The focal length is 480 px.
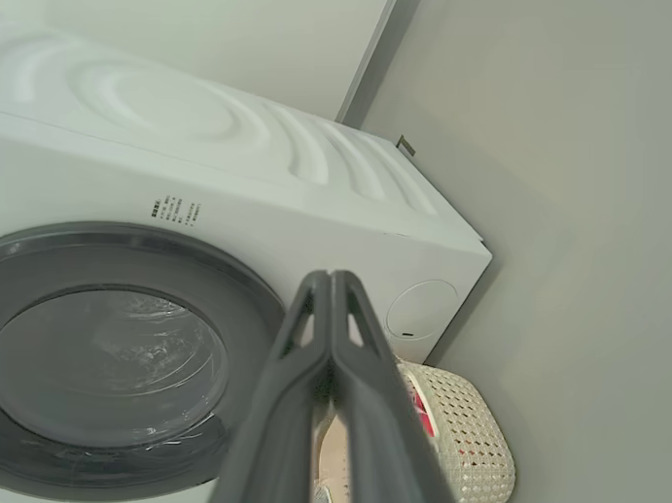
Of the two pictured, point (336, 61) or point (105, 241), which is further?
point (336, 61)

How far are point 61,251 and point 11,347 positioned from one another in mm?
156

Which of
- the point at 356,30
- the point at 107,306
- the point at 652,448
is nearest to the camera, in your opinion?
the point at 652,448

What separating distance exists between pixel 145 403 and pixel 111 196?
1.045ft

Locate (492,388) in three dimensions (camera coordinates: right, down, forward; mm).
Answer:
(209, 185, 636)

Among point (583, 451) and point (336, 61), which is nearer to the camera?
point (583, 451)

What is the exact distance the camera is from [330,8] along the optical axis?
38.58 inches

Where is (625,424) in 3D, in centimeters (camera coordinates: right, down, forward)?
(28.4, 17.1, 46.4)

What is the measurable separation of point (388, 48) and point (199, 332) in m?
0.780

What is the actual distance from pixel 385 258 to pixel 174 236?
0.246 m

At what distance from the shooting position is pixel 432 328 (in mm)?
648

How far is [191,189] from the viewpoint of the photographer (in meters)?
0.490

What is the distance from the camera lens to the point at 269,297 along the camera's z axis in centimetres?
55.7

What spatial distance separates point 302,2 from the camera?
0.962 meters

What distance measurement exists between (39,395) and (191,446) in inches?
8.44

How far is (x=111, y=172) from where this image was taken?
18.52 inches

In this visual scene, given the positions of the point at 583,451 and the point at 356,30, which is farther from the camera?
the point at 356,30

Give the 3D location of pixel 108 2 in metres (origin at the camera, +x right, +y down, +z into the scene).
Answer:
(-0.421, -0.461, 0.882)

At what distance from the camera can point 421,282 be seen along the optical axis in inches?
23.93

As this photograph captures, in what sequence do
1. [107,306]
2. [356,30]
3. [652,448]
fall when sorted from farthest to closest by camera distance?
[356,30] > [107,306] > [652,448]

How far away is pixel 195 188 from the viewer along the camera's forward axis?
0.492 metres

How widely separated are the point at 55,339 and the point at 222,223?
0.251m

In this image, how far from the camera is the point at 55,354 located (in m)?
0.559
